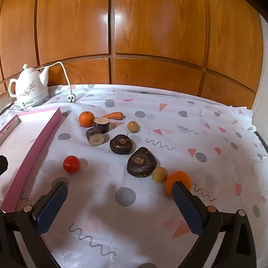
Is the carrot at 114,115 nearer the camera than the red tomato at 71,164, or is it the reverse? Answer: The red tomato, I think.
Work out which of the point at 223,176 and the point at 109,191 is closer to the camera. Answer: The point at 109,191 sits closer.
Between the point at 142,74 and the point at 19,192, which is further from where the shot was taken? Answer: The point at 142,74 is further away.
